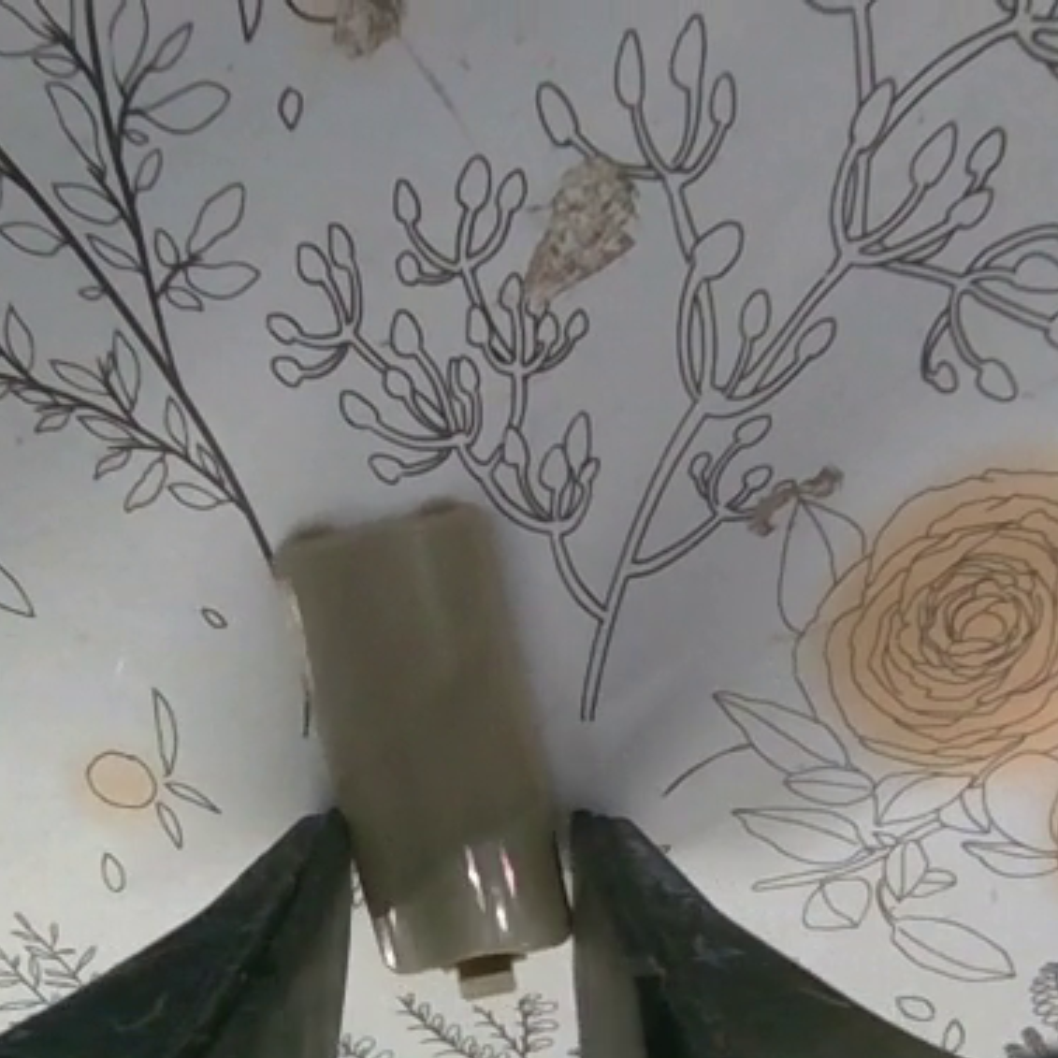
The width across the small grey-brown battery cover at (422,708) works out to 24 mm.
